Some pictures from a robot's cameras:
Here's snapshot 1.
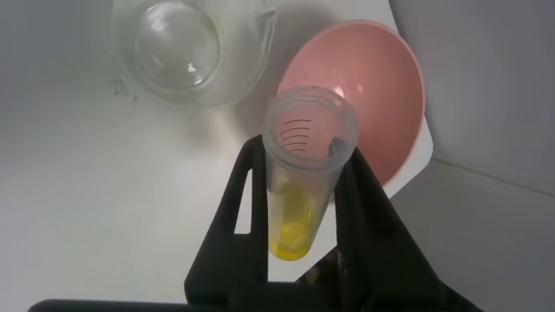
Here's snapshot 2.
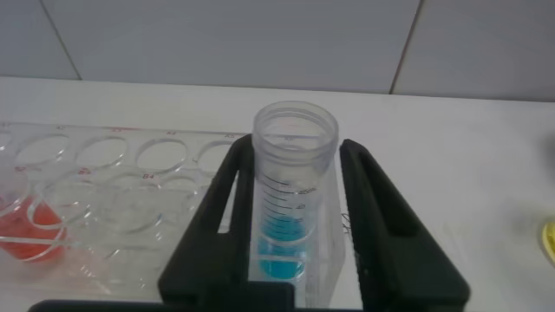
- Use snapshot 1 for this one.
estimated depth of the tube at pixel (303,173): 10 centimeters
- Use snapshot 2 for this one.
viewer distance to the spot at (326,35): 31 centimeters
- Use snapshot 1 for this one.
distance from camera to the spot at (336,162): 10 centimeters
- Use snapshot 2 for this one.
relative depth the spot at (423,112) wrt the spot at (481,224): 11 centimeters
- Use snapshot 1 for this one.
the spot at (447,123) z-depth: 34 centimeters
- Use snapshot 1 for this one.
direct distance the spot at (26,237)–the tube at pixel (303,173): 25 centimeters
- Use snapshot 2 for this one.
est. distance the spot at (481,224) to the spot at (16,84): 53 centimeters
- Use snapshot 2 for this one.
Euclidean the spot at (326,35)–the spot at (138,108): 23 centimeters
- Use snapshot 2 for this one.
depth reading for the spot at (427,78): 33 centimeters
